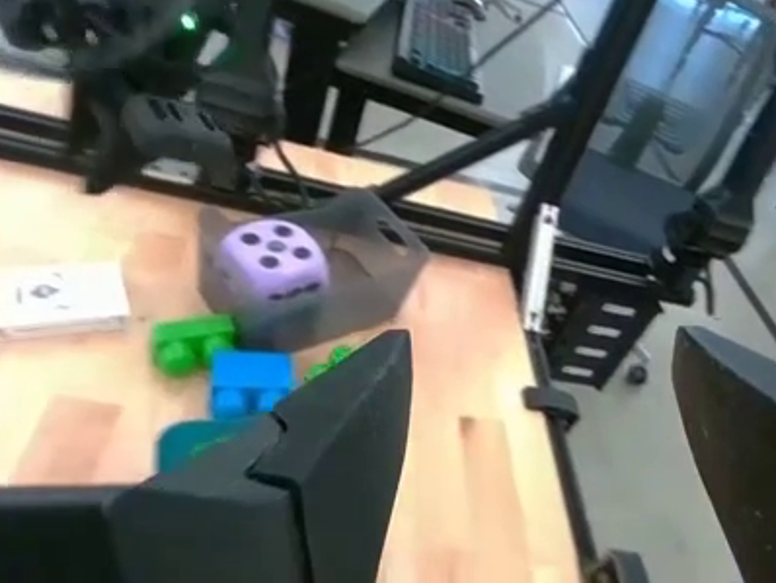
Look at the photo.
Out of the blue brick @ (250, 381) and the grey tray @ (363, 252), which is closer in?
blue brick
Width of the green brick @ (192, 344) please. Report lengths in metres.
0.04
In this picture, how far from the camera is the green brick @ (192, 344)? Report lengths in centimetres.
53
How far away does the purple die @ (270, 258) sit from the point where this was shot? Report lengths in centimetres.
55
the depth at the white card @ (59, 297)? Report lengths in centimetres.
52
